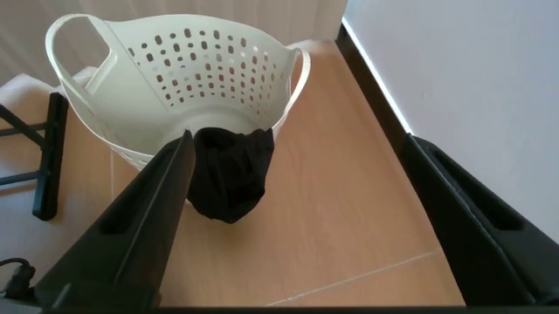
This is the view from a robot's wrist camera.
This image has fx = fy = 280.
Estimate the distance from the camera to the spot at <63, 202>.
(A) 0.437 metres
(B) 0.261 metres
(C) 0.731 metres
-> (C) 0.731 metres
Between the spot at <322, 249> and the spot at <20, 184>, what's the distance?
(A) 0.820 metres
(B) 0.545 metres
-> (A) 0.820 metres
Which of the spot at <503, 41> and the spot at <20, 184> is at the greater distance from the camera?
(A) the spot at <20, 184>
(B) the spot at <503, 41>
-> (A) the spot at <20, 184>
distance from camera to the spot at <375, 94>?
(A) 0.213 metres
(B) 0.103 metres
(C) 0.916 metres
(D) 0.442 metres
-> (C) 0.916 metres
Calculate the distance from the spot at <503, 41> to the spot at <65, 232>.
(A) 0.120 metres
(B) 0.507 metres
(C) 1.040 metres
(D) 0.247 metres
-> (C) 1.040 metres
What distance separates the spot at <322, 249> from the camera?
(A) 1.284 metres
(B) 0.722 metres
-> (B) 0.722 metres
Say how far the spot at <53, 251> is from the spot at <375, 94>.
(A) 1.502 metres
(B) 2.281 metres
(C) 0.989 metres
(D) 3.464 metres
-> (C) 0.989 metres
